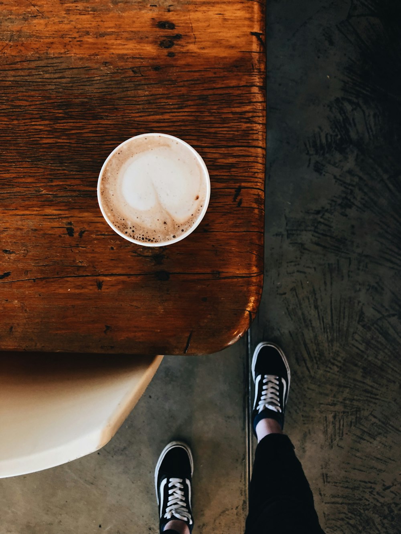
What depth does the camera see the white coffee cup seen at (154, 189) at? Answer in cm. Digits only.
35.2
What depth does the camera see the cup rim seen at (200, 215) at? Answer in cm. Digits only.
35.4
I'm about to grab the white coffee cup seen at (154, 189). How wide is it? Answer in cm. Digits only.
8.7
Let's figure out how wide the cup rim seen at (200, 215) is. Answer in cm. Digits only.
8.7
